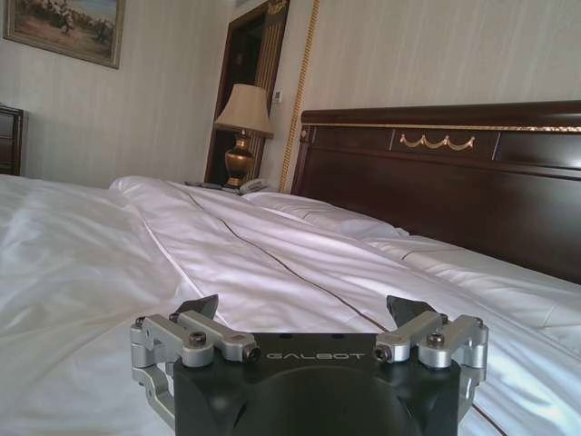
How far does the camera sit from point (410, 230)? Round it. 1.5 meters
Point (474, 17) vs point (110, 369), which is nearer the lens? point (110, 369)
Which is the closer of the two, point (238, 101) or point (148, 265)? point (148, 265)
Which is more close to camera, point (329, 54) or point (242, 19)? point (329, 54)
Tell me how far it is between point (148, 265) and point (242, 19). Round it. 3.2 meters
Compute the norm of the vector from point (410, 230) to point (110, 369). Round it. 1.4 meters
